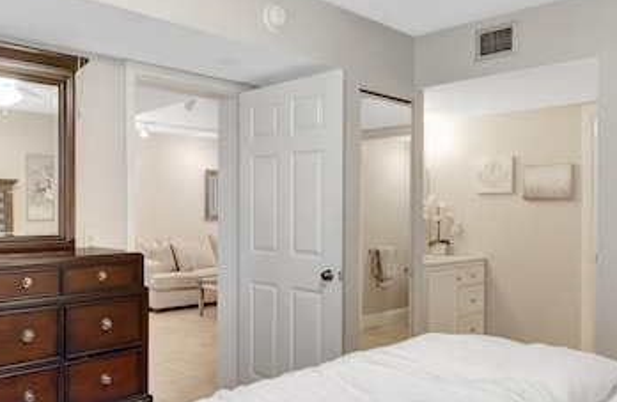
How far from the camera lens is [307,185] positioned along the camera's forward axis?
10.8 feet

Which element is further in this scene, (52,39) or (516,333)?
(516,333)

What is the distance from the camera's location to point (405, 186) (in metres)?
4.35

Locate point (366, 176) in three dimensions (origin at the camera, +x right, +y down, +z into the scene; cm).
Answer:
(46, -20, 475)

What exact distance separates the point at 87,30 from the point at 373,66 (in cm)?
178

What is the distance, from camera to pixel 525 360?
189 centimetres

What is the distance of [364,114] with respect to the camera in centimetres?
432

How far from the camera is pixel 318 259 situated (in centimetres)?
323

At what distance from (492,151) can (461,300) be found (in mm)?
1411

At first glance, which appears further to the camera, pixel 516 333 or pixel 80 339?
pixel 516 333

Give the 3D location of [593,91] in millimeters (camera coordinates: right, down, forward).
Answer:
(2023, -780, 4399)

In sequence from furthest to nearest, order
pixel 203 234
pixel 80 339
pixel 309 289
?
1. pixel 203 234
2. pixel 309 289
3. pixel 80 339

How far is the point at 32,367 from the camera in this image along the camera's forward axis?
198 cm

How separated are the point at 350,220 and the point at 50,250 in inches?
65.7

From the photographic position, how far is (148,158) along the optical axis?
7.39 m

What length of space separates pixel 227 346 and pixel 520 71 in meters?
2.52

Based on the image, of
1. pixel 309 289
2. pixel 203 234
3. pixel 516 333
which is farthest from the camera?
pixel 203 234

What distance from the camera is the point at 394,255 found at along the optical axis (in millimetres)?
5019

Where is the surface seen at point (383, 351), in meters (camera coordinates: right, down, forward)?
(0.26, 0.54, 1.97)

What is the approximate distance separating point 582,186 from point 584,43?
1839 millimetres

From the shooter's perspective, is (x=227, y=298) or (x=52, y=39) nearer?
(x=52, y=39)

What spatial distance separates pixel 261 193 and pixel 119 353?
1.51 m

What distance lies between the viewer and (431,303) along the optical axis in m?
4.49
